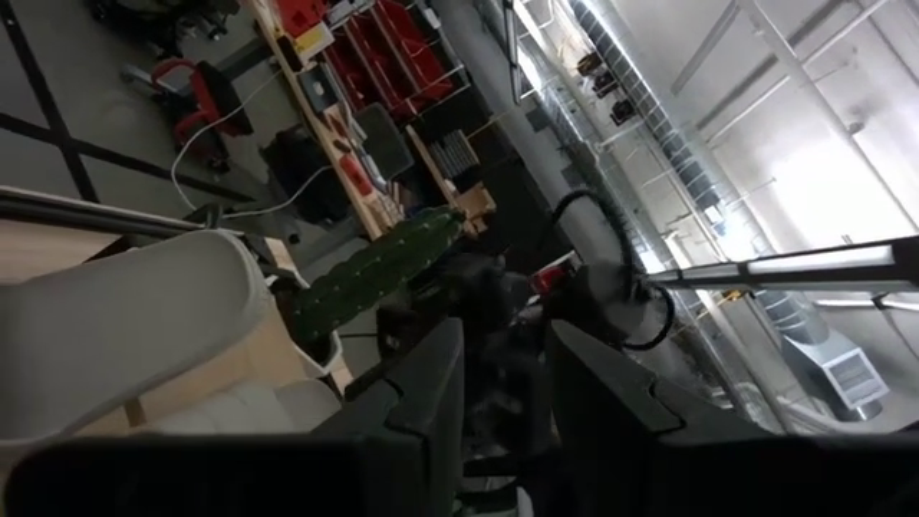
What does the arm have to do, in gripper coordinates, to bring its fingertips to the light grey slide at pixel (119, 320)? 20.3 centimetres to the left / 6.3 centimetres down / 13.4 centimetres forward
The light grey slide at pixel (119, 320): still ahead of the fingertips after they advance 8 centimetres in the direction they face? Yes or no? Yes
